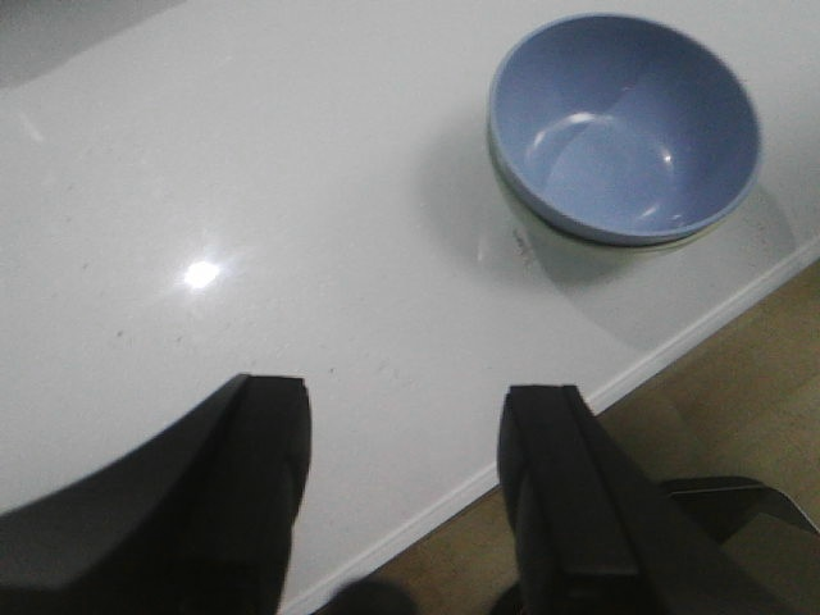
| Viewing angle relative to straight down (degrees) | 21° |
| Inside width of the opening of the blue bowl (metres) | 0.129 meters |
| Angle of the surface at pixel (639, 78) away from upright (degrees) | 24° |
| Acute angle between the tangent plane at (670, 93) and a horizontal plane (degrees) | 69° |
